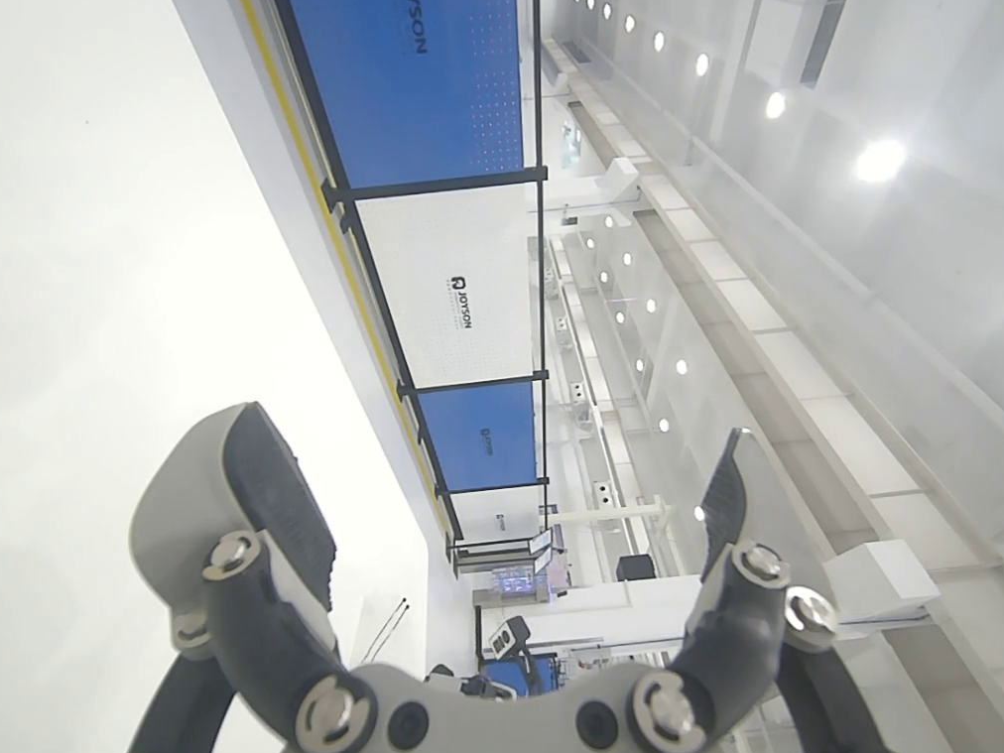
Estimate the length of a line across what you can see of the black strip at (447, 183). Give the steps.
Real span ≈ 105.4 cm
Opposite edges: (336, 197), (548, 172)
Span in the image = √((548 − 336)² + (197 − 172)²) = 213 px
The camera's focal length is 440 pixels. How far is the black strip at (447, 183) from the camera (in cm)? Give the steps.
Depth = focal length × real span / span in the image = 440 × 105.4 / 213 = 217.7 cm
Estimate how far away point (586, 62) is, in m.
8.378
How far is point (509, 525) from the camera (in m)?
3.994
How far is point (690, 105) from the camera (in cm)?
603.7
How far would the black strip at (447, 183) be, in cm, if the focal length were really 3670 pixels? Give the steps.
Depth = focal length × real span / span in the image = 3670 × 105.4 / 213 = 1816.0 cm
